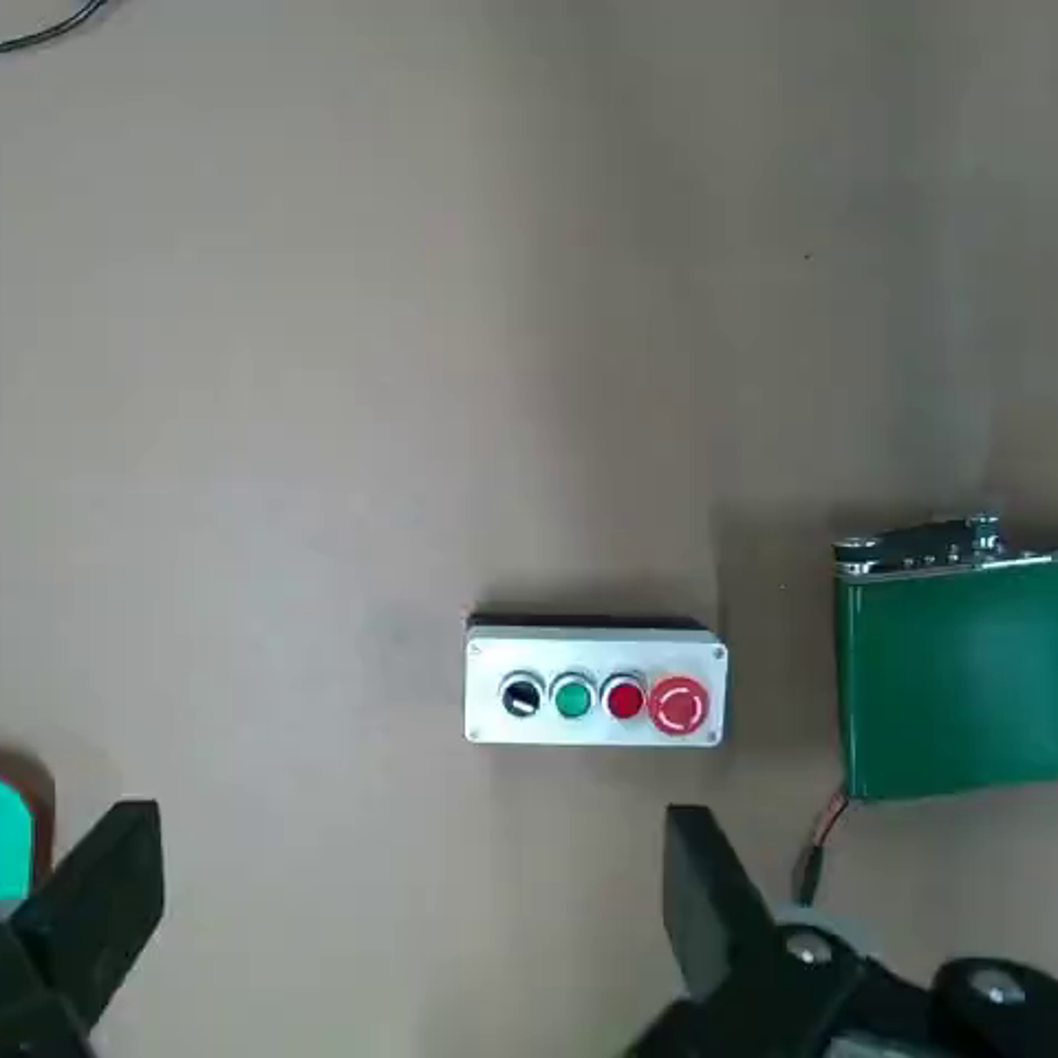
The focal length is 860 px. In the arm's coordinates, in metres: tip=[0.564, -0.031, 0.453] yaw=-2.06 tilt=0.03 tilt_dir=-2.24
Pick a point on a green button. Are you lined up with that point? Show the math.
Green button: at (571, 699)
Spot straight below the gripper: (445, 528)
Offset right in the picture ≈ 0.080 m
Offset up in the picture ≈ -0.102 m
Picture right, in the arm's axes = (cos(yaw), sin(yaw)) = (cos(-2.06), sin(-2.06)) = (-0.470, -0.883)
Picture up, in the arm's axes = (-sin(yaw), cos(yaw)) = (0.883, -0.470)
Move = offset right × picture right + offset up × picture up = 0.080 × (-0.470, -0.883) + (-0.102) × (0.883, -0.470) = (-0.128, -0.023) m
New position = tip + move = (0.564, -0.031) + (-0.128, -0.023) = (0.436, -0.054) m
Distance to move = √((-0.128)² + (-0.023)²) = 0.130 m
Lined up (within 0.02 m)? 0.130 ≥ 0.02, so no
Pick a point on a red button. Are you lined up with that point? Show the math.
Red button: at (677, 704)
Spot straight below the gripper: (445, 528)
Offset right in the picture ≈ 0.147 m
Offset up in the picture ≈ -0.103 m
Picture right, in the arm's axes = (cos(yaw), sin(yaw)) = (cos(-2.06), sin(-2.06)) = (-0.470, -0.883)
Picture up, in the arm's axes = (-sin(yaw), cos(yaw)) = (0.883, -0.470)
Move = offset right × picture right + offset up × picture up = 0.147 × (-0.470, -0.883) + (-0.103) × (0.883, -0.470) = (-0.160, -0.081) m
New position = tip + move = (0.564, -0.031) + (-0.160, -0.081) = (0.404, -0.112) m
Distance to move = √((-0.160)² + (-0.081)²) = 0.179 m
Lined up (within 0.02 m)? 0.179 ≥ 0.02, so no
